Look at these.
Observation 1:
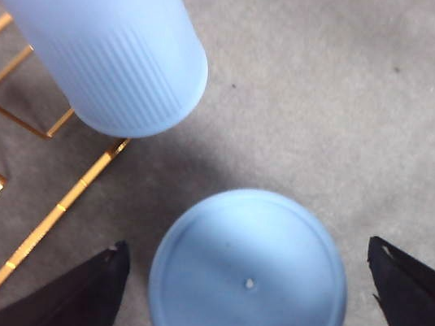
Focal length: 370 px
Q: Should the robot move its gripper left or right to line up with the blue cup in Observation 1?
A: left
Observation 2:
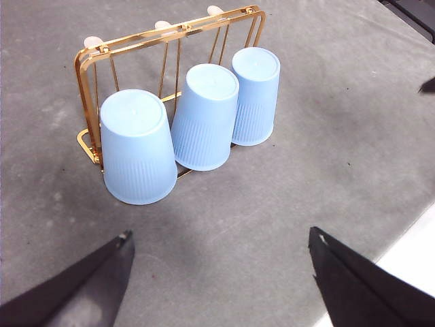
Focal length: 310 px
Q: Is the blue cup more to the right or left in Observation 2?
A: left
